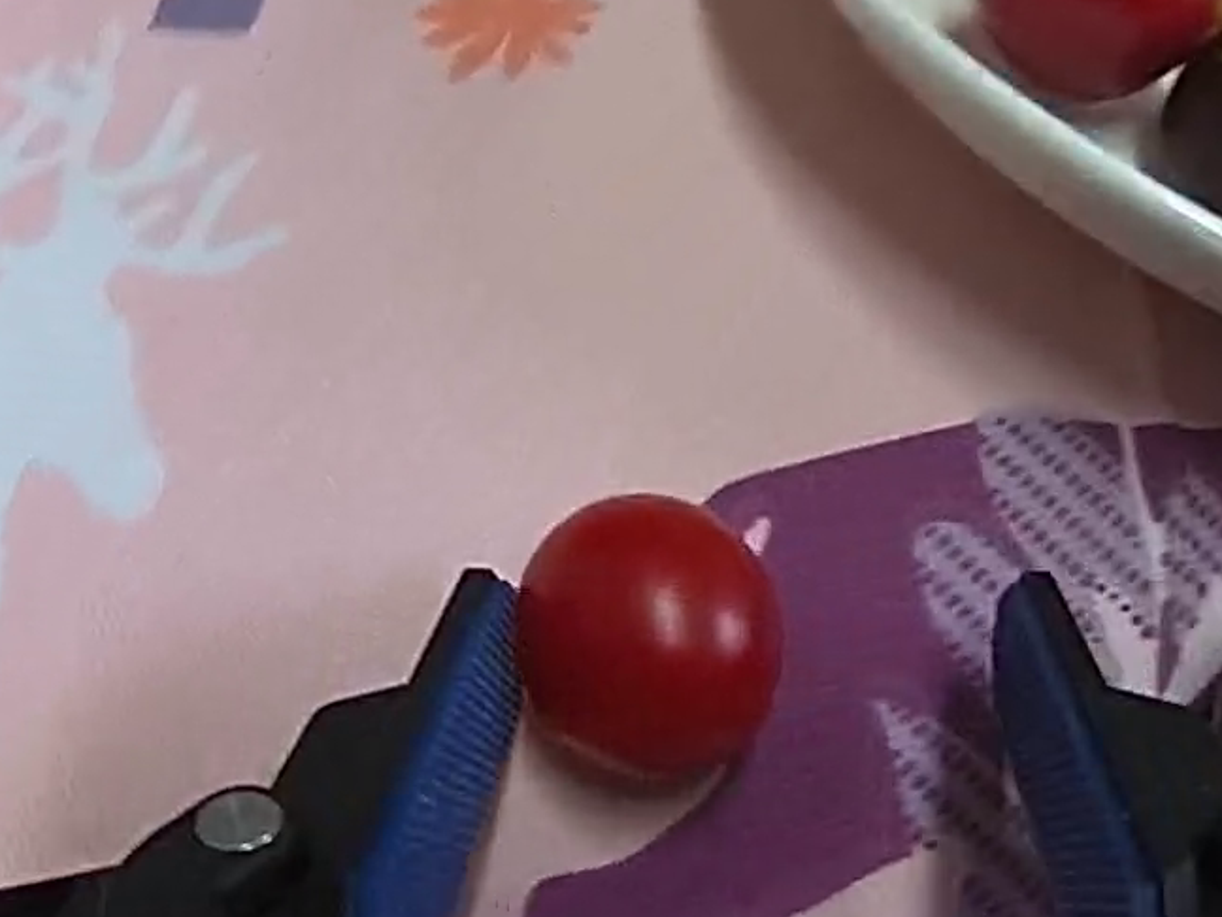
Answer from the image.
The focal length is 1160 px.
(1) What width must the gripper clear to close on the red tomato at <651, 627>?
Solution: The width of the red tomato at <651, 627> is 0.027 metres.
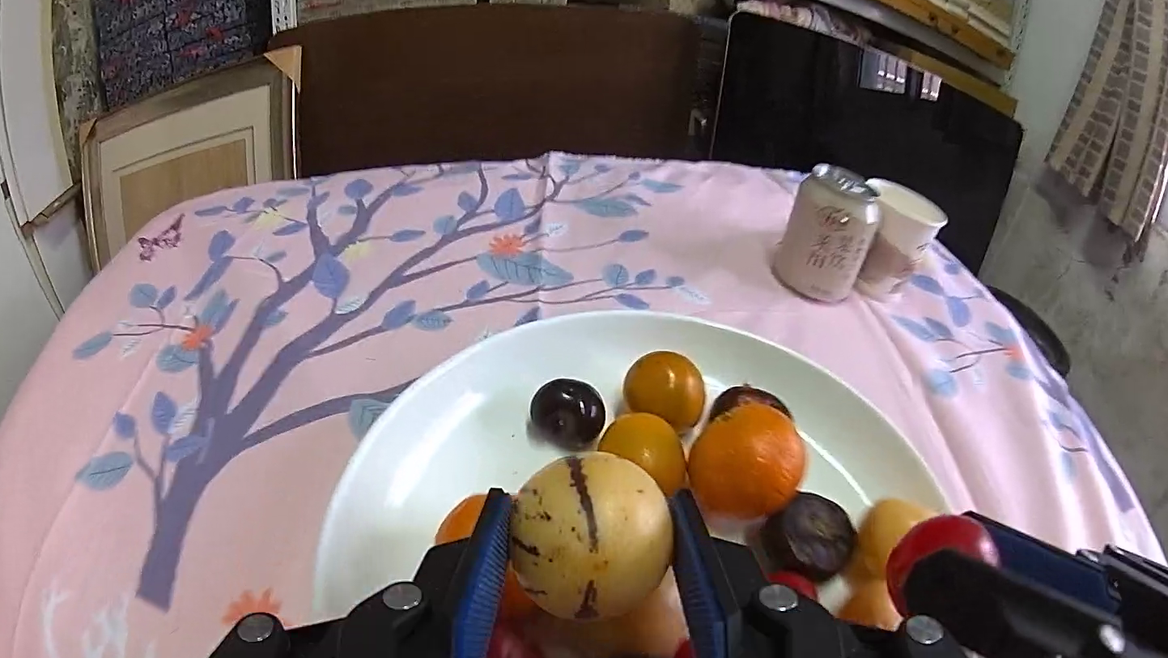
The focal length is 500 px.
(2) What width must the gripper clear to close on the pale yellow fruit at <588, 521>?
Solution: The width of the pale yellow fruit at <588, 521> is 0.036 metres.
